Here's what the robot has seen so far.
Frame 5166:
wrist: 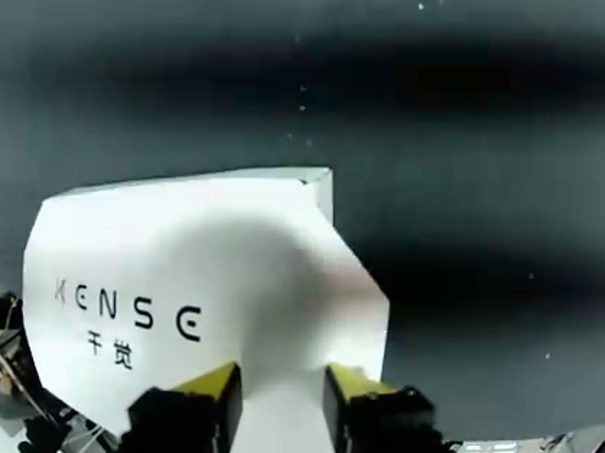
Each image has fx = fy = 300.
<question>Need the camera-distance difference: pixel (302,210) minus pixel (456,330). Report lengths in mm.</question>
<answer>Estimated -34 mm.</answer>
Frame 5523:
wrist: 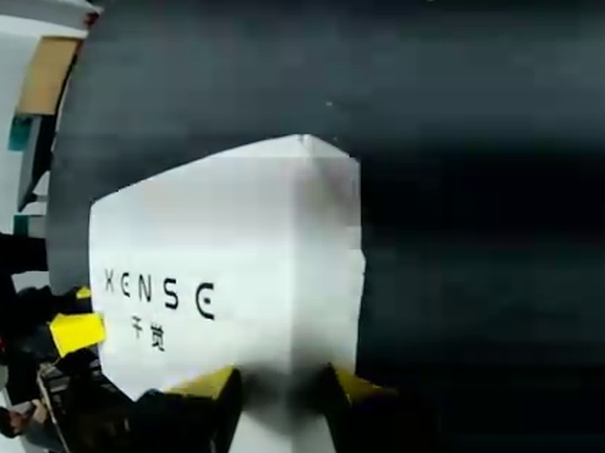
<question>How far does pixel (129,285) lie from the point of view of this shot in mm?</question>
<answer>162 mm, roughly.</answer>
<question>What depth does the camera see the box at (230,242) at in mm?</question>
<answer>Approximately 113 mm.</answer>
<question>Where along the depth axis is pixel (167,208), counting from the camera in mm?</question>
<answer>Depth: 138 mm.</answer>
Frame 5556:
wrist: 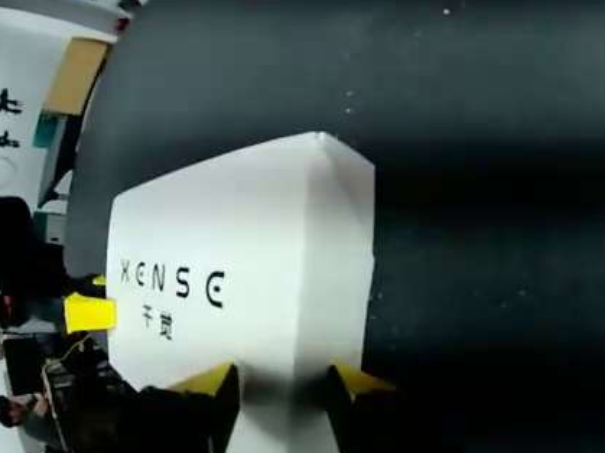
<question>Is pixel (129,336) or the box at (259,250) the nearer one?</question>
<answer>The box at (259,250), it seems.</answer>
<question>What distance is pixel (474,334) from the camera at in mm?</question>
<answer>The camera is 99 mm from pixel (474,334).</answer>
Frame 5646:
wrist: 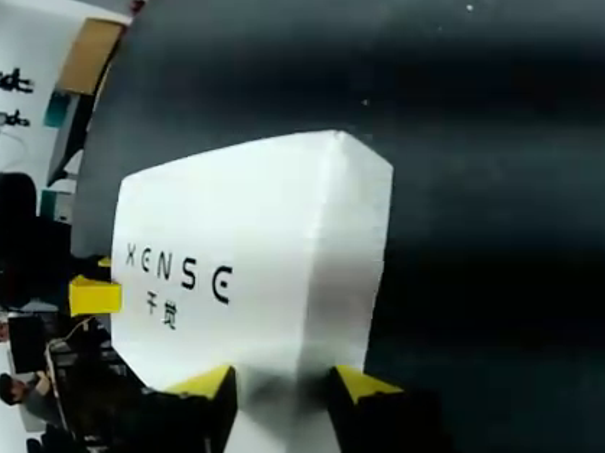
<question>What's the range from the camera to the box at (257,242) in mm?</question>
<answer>The depth is 112 mm.</answer>
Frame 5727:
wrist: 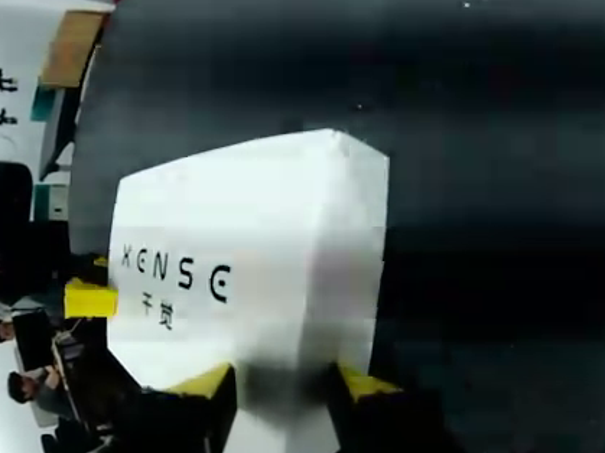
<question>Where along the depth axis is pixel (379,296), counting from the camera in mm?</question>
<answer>132 mm.</answer>
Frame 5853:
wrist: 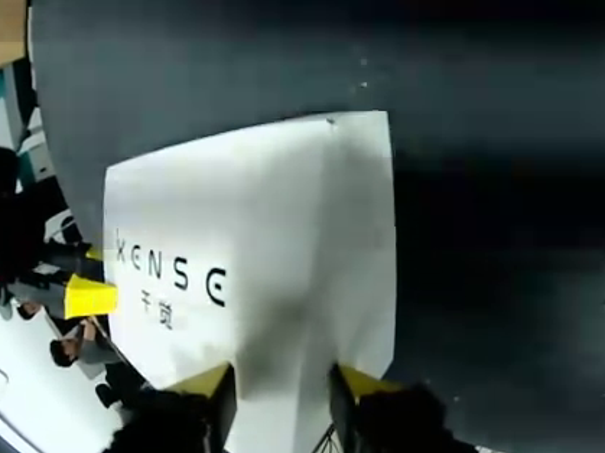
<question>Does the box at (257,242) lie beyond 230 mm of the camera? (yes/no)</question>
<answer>no</answer>
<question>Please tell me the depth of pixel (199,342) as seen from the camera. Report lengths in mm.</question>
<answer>I'd estimate 120 mm.</answer>
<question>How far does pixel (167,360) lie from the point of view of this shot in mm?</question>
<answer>144 mm.</answer>
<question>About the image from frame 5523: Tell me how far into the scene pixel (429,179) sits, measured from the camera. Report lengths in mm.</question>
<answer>Maybe 114 mm.</answer>
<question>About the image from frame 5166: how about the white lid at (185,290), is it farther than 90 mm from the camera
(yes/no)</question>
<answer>yes</answer>
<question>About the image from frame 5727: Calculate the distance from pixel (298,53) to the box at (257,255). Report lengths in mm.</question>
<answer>About 132 mm apart.</answer>
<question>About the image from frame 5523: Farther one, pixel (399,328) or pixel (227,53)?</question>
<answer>That's pixel (227,53).</answer>
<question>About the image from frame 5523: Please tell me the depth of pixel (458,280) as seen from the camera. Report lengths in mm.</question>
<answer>Roughly 105 mm.</answer>
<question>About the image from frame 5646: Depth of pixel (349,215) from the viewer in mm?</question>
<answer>It's roughly 107 mm from the lens.</answer>
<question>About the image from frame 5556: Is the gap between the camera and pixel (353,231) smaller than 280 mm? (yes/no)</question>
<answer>yes</answer>
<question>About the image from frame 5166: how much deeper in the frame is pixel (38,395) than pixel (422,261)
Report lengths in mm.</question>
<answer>It's 992 mm deeper.</answer>
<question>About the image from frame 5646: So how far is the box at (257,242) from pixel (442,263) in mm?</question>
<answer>approx 73 mm</answer>
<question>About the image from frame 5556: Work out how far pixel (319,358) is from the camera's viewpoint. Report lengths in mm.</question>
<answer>The camera is 103 mm from pixel (319,358).</answer>
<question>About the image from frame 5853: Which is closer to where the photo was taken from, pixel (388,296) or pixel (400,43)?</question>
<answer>The nearer one is pixel (400,43).</answer>
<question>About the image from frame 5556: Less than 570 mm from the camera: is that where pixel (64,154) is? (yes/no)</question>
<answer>no</answer>
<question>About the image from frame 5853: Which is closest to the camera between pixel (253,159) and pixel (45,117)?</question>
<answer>Pixel (253,159) is the nearer one.</answer>
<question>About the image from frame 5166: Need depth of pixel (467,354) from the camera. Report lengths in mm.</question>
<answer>Somewhere near 153 mm.</answer>
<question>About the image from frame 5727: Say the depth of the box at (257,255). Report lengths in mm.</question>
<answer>Around 101 mm.</answer>
